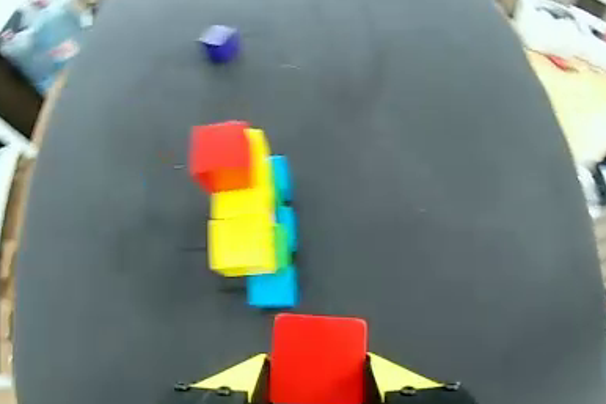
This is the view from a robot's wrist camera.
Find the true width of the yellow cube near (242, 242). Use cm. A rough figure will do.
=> approximately 4 cm
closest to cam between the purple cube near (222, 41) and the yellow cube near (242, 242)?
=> the yellow cube
